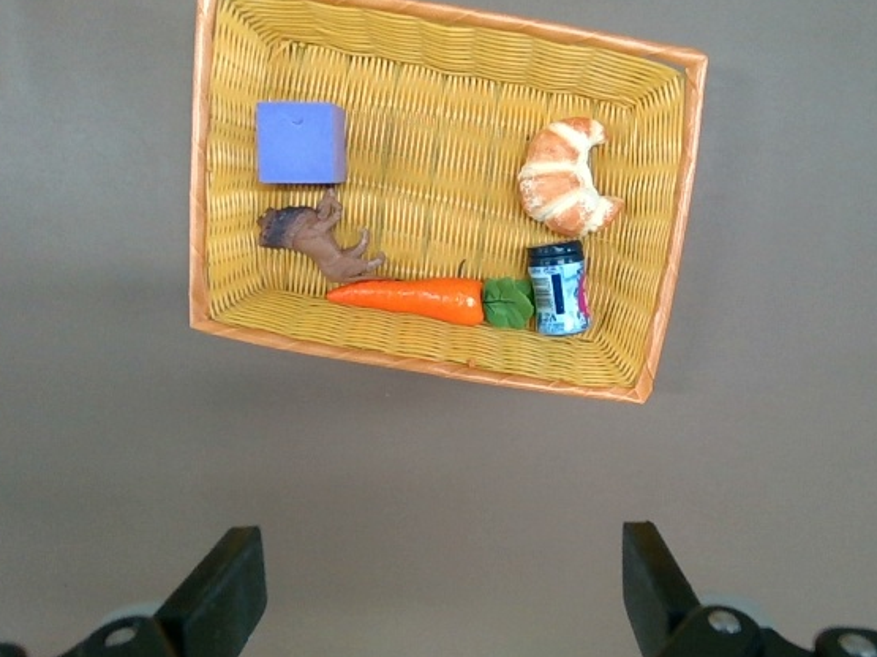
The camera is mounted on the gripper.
What's the basket near column 444, row 87's width? A rough figure will do.
=> Around 389 mm, I'd say.
Give me the range from the camera to the basket near column 444, row 87. A rough figure will do.
=> The depth is 525 mm.
